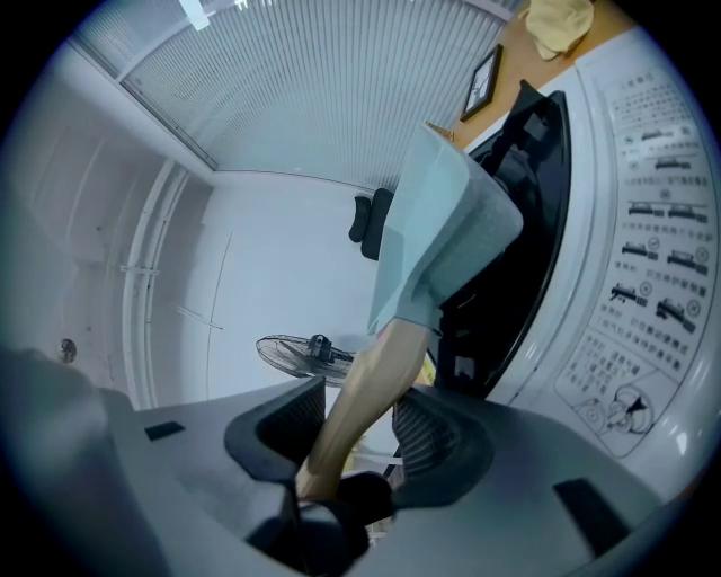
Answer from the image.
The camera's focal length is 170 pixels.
Depth of the spot at (332, 278) from the viewer in feet? Leave out the unit.
4.2
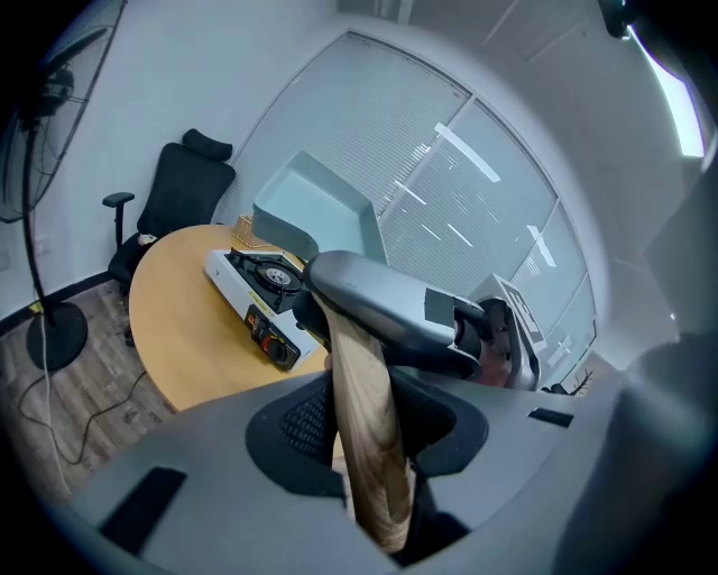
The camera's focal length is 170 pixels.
Depth of the spot at (450, 229) from the viewer in feet? Leave out the unit.
3.2
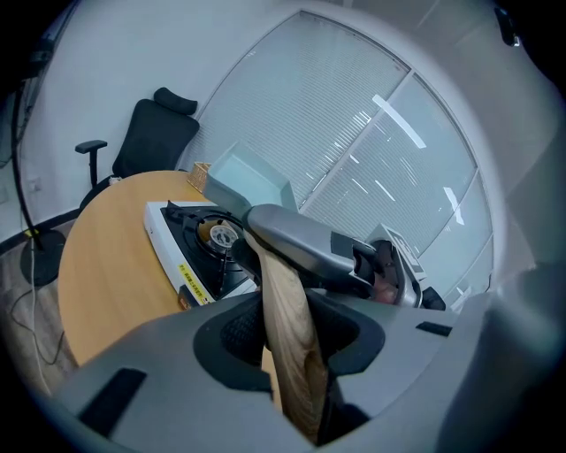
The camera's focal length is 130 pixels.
Depth of the spot at (183, 239) from the viewer in feet? Leave out the unit.
0.7
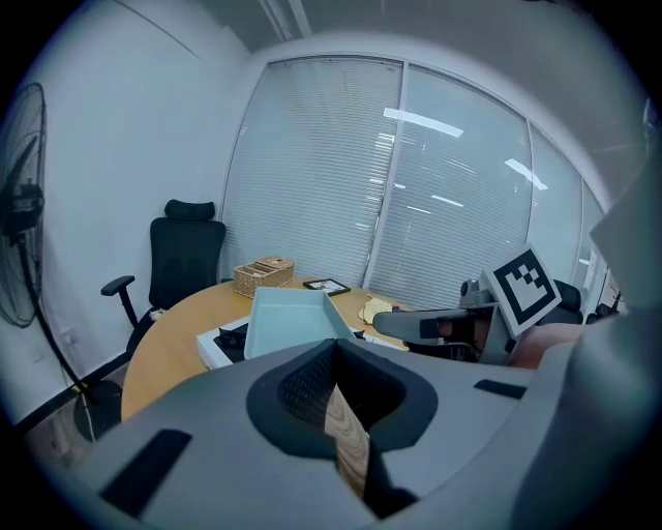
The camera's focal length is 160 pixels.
Depth of the spot at (227, 293) from the viewer in feet? Leave out the unit.
1.6
